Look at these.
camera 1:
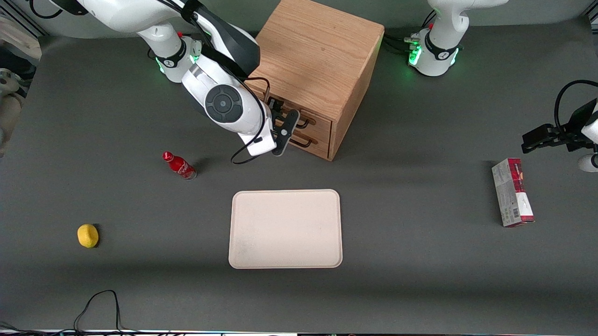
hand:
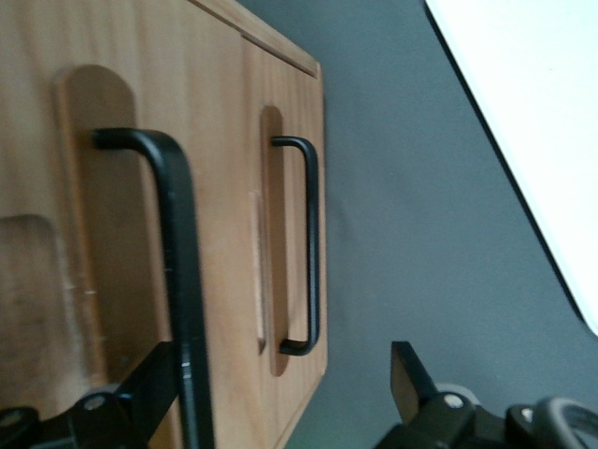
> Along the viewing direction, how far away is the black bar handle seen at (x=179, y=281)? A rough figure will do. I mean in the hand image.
roughly 12 cm
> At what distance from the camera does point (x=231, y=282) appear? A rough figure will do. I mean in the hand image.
roughly 22 cm
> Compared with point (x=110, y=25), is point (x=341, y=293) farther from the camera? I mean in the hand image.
yes
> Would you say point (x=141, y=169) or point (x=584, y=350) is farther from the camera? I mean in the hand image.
point (x=584, y=350)
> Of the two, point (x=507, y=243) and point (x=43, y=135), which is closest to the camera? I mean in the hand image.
point (x=43, y=135)
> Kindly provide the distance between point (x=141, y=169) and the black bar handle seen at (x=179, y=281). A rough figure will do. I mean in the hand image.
roughly 5 cm
